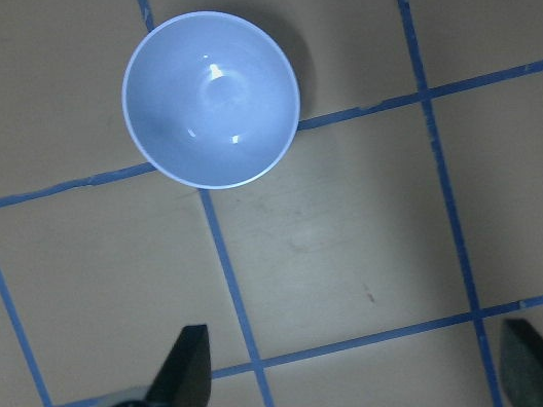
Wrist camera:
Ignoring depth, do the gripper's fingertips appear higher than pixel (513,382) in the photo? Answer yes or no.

Yes.

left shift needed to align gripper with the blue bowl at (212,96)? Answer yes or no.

Yes.

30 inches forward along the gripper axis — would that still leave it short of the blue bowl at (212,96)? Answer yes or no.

No.

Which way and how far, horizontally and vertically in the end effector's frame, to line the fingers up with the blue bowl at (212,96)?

Left 4.4 inches; up 3.5 inches.

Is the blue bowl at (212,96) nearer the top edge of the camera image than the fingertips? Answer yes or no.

Yes.

